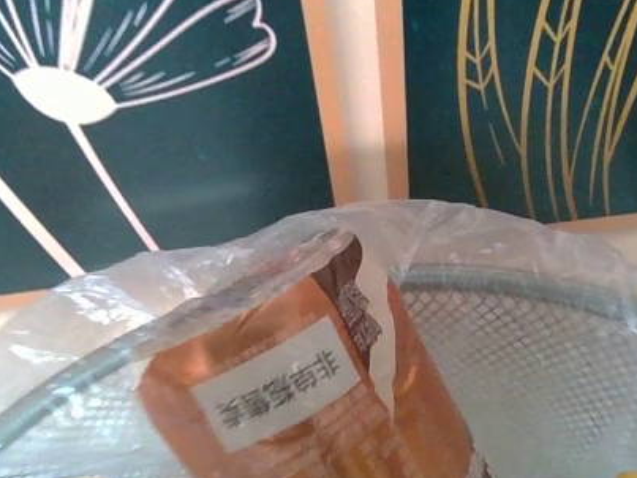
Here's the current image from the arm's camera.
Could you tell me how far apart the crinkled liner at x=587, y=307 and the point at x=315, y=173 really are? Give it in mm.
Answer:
Around 214 millimetres
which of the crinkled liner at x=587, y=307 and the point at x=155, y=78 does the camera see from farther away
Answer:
The point at x=155, y=78
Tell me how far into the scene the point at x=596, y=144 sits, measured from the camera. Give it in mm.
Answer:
Around 336 millimetres
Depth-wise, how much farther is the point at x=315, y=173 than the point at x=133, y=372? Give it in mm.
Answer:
Around 197 millimetres
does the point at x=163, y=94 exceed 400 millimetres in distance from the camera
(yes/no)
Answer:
No
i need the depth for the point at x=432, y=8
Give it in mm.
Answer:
Around 274 millimetres
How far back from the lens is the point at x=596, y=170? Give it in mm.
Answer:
Around 350 millimetres
